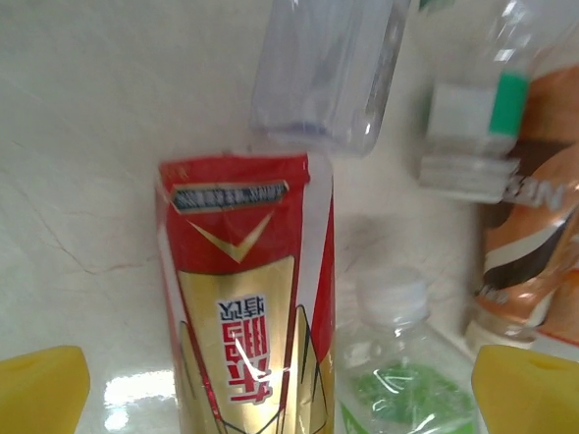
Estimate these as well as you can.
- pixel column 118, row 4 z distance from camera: 6.3 inches
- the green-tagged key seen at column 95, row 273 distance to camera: Not in frame
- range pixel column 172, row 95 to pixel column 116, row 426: 6.1 inches
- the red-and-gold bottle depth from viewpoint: 4.8 inches
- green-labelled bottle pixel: column 400, row 396
